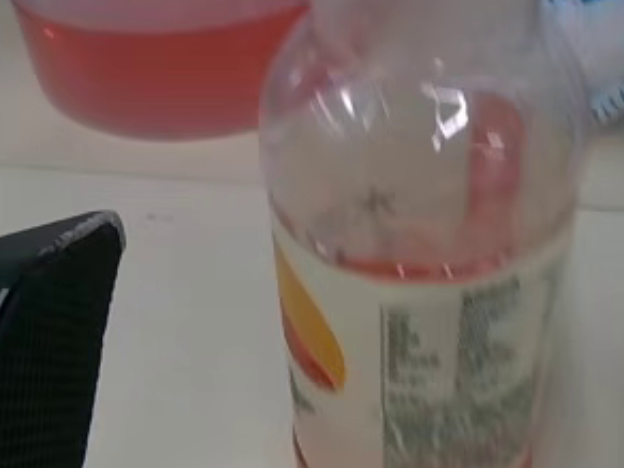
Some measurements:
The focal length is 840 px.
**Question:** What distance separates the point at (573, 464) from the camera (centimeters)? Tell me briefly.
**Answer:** The distance between the lens and the point at (573, 464) is 22.7cm.

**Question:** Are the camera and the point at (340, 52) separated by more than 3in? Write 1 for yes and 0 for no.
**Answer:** 1

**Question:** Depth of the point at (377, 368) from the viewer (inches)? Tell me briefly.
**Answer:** From the viewpoint of this photo, the point at (377, 368) is 6.4in away.

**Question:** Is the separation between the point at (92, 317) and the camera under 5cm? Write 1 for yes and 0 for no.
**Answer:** 0

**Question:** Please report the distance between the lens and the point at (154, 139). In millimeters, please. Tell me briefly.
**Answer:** From where the picture was taken, the point at (154, 139) is about 345mm away.

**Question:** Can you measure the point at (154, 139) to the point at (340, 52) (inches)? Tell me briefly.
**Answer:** A straight line from the point at (154, 139) to the point at (340, 52) would be 8.8in long.

